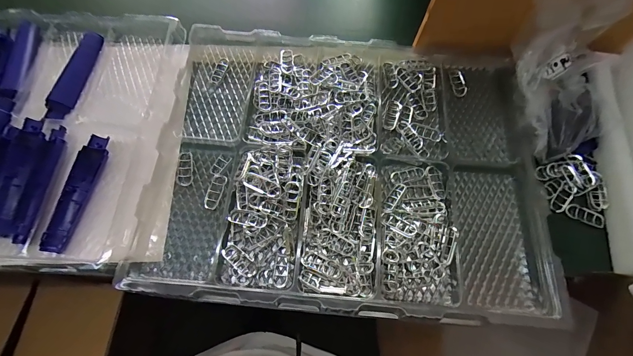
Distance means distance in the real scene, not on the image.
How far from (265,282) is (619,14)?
2.031 feet

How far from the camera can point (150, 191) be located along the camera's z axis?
41.1cm

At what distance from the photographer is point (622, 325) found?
637 millimetres

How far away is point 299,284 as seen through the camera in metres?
0.373

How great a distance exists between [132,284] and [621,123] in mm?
702

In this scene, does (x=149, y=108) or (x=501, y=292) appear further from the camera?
(x=149, y=108)

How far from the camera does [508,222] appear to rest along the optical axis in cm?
41.7

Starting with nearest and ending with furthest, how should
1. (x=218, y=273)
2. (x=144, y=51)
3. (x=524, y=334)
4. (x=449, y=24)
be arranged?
1. (x=218, y=273)
2. (x=449, y=24)
3. (x=144, y=51)
4. (x=524, y=334)

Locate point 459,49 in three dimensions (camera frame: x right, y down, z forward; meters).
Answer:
(0.249, -0.224, 0.505)

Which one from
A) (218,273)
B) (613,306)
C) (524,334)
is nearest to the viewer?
(218,273)

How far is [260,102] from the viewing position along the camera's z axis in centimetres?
46.9

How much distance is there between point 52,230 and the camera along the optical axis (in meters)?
0.385

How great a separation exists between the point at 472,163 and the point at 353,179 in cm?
19.4

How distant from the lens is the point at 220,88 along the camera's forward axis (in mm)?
491

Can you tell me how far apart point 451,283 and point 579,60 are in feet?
1.367

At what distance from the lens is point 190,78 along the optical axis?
489mm

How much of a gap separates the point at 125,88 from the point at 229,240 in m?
0.321

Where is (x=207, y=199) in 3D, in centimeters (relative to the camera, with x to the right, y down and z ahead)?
(-15.7, 3.1, 41.7)

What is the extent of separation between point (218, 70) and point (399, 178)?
355 millimetres

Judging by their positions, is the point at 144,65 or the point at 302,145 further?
the point at 144,65

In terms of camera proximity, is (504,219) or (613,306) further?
(613,306)

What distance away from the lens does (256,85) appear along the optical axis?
1.572 ft

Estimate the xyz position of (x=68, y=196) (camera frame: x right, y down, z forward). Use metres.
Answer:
(-0.350, 0.026, 0.409)
